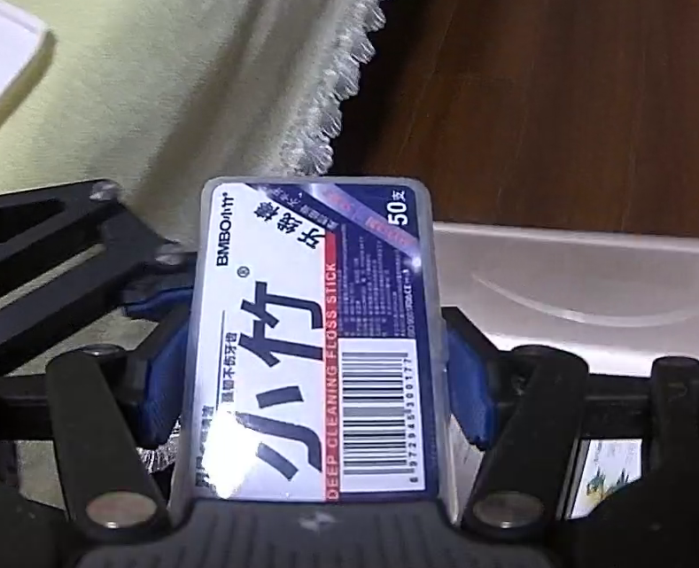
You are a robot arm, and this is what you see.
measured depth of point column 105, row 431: 73 millimeters
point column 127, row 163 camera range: 455 millimeters
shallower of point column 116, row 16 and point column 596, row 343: Point column 596, row 343
